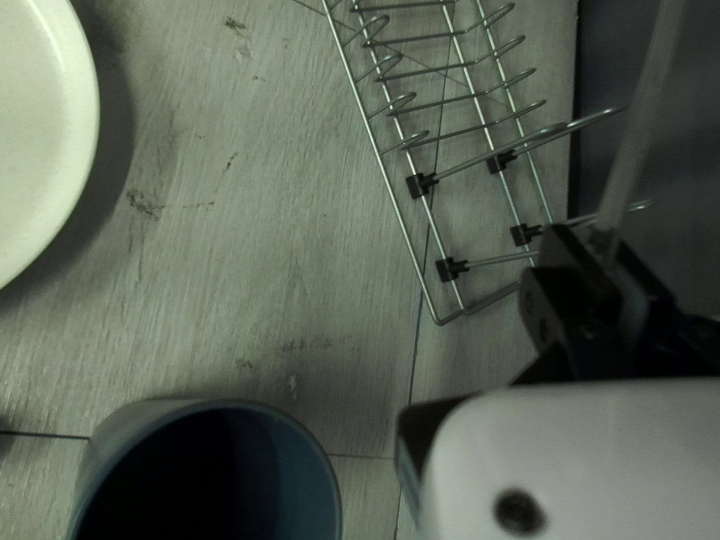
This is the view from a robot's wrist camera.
Question: Find the distance between the spot at pixel (686, 57) and the spot at pixel (339, 255). Report lengths in inches. A rough figure will do. Don't use digits.
Answer: Fifteen inches.

Question: Compute the depth of the spot at pixel (434, 373) in camera coordinates. Report lengths in inches. A rough figure will do. Don't use digits.
Answer: Sixteen inches.

Question: Depth reading at the spot at pixel (686, 57), in inches? A rough figure will do. Don't use digits.
Answer: Nineteen inches.

Question: How far is the spot at pixel (201, 364) from me, looking through this camera, in inches? A rough figure will do. Don't use digits.
Answer: Thirteen inches.

Question: How far off is the spot at pixel (537, 65) from the spot at pixel (201, 364), in inches? A rough figure will do. Don't use digits.
Answer: Sixteen inches.

